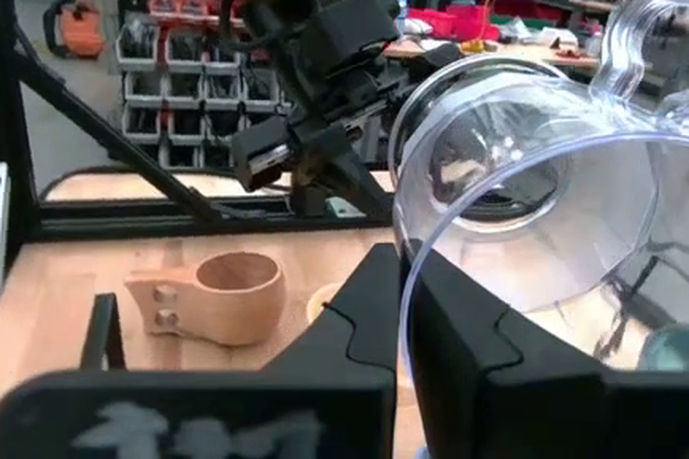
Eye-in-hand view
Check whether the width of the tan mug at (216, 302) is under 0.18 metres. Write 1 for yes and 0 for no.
1

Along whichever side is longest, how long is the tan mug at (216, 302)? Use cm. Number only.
14.1

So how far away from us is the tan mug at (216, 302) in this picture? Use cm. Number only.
47.7

